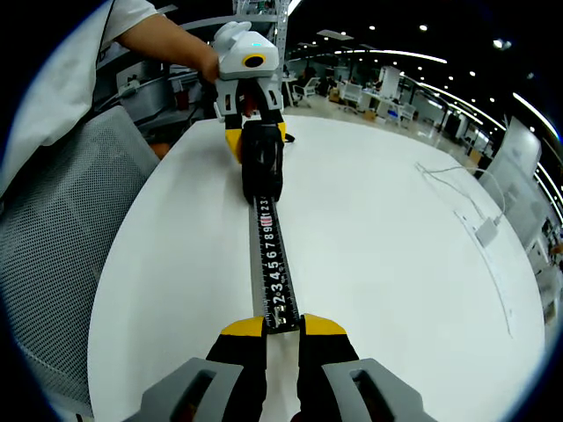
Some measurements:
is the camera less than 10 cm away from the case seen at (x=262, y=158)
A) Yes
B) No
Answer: B)
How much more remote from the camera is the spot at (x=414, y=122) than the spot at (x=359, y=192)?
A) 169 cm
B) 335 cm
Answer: B)
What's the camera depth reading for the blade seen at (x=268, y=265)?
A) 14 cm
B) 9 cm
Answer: A)
